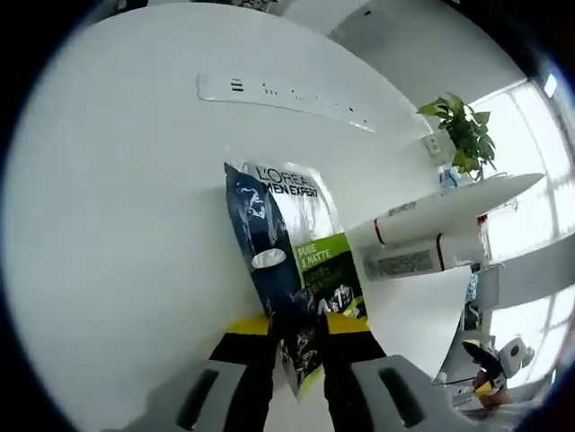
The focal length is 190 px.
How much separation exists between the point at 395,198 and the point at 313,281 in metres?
0.211

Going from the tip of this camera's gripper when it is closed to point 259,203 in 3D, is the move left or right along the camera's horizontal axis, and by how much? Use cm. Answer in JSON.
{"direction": "left", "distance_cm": 1.8}

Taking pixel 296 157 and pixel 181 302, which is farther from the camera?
pixel 296 157

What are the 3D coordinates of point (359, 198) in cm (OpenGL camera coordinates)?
(7.3, 3.4, -20.8)

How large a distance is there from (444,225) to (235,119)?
193 millimetres

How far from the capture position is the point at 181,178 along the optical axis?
0.368 feet

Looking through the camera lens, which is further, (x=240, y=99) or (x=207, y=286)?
(x=240, y=99)

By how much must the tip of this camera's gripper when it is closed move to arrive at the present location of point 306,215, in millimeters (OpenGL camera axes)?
(11, 61, -32)

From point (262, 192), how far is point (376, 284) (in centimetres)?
16.1

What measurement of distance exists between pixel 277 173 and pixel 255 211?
6.3 centimetres

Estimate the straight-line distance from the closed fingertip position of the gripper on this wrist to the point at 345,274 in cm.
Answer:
5.7

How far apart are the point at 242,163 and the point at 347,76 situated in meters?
0.420

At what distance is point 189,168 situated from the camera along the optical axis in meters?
0.116

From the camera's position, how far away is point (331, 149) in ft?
0.674

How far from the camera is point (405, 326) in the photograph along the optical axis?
209mm

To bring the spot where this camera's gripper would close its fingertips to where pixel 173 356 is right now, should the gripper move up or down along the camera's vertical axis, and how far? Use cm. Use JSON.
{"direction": "down", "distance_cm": 3.0}

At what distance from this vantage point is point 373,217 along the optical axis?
0.702 ft

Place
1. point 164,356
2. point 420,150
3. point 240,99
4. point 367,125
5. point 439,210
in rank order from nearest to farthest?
point 164,356 < point 439,210 < point 240,99 < point 367,125 < point 420,150

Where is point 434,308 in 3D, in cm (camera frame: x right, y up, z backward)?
(27.6, -15.9, -28.0)

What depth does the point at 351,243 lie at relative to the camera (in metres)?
0.177

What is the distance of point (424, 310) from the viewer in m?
0.251

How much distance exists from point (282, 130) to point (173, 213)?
0.129 meters

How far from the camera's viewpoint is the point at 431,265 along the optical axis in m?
0.119

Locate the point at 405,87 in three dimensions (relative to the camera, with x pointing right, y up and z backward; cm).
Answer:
(115.5, 148.1, -133.8)

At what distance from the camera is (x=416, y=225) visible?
4.81 inches

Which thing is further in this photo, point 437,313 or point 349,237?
point 437,313

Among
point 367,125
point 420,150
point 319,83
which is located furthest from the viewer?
point 420,150
